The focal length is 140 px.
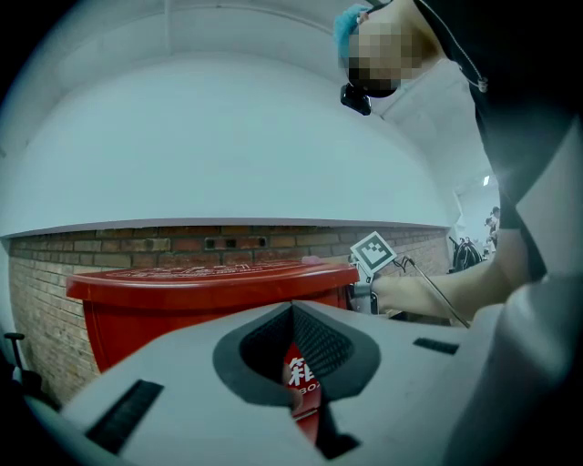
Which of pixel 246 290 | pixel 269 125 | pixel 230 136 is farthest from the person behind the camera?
pixel 269 125

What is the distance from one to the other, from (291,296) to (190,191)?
1.289 feet

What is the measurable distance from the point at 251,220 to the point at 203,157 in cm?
25.5

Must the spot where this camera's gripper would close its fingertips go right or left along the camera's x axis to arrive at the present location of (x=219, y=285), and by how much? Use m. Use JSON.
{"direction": "left", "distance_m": 0.068}

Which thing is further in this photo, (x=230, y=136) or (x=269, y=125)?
(x=269, y=125)

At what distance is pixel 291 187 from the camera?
17.71 inches

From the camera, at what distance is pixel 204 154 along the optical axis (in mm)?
358

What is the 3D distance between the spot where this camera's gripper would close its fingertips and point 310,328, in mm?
30

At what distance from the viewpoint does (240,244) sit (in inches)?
19.39

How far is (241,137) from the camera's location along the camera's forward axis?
0.41 m

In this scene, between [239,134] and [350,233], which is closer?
[239,134]

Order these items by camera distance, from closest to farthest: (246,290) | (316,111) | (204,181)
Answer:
(246,290) < (204,181) < (316,111)

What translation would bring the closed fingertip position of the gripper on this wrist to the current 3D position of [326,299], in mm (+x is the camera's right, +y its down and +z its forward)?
(33, 23, 37)

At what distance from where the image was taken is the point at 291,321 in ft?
0.33

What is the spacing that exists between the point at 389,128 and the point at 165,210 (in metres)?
1.75

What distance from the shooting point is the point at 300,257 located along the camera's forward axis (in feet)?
1.88

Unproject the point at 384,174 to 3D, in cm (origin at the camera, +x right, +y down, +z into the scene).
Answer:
(57.1, -35.9, 70.2)

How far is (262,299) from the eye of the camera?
115 mm

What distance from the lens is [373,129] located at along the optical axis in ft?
2.64

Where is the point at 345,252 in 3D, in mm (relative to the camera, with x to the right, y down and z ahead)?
(278, 98, 665)

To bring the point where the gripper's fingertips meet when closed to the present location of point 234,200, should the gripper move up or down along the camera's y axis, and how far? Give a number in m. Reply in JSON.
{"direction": "up", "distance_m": 0.148}

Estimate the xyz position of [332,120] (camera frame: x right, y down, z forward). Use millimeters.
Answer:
(236, -633, 625)

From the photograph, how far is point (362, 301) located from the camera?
0.22 metres

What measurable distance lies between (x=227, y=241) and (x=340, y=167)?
558 millimetres

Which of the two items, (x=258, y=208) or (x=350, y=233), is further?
(x=350, y=233)

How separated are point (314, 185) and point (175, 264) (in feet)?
1.89

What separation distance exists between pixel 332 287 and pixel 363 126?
3.680ft
